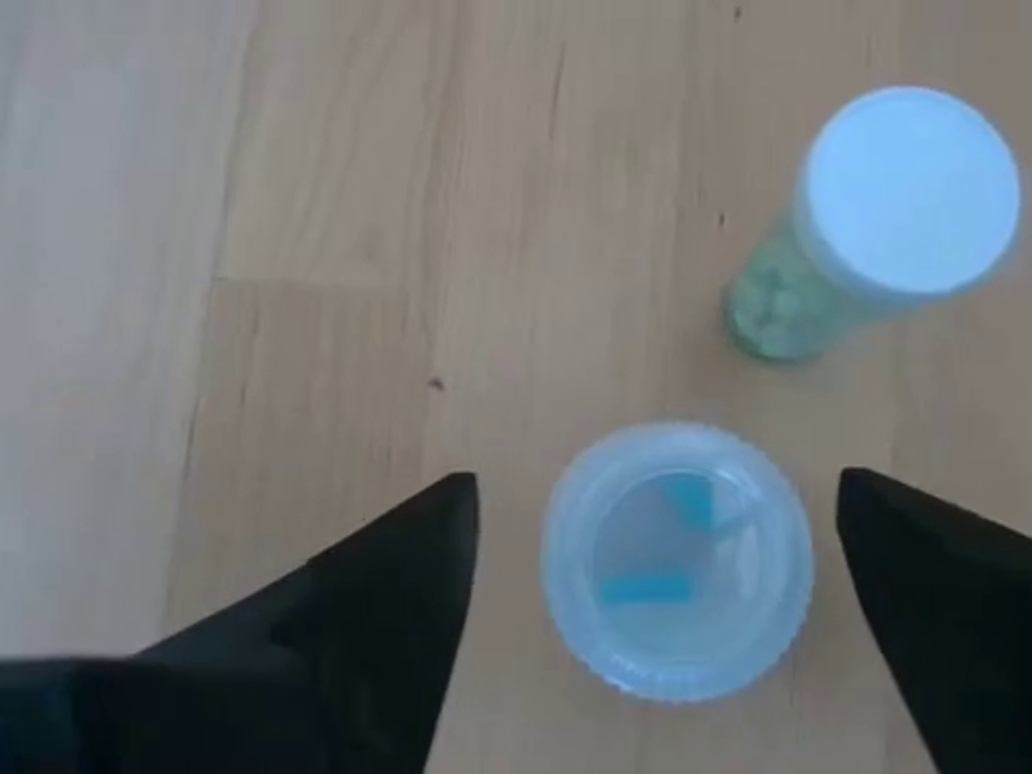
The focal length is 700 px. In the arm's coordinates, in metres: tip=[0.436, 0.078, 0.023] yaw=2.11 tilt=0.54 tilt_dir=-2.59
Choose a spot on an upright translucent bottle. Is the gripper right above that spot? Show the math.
Upright translucent bottle: pixel (676, 557)
Spot straight below the gripper: (675, 501)
Error right in the image ~ -0.003 m
Error up in the image ~ -0.007 m
Image right, in the arm's axes = (cos(yaw), sin(yaw)) = (cos(2.11), sin(2.11)) = (-0.513, 0.858)
Image up, in the arm's axes = (-sin(yaw), cos(yaw)) = (-0.858, -0.513)
Move = error right * image right + error up * image up = -0.003 * (-0.513, 0.858) + (-0.007) * (-0.858, -0.513) = (0.008, 0.001) m
Goal = tip + move = (0.436, 0.078) + (0.008, 0.001) = (0.444, 0.079) m
Length of the move = sqrt(0.008**2 + 0.001**2) = 0.008 m
Lined up (within 0.02 m)? 0.008 < 0.02, so yes
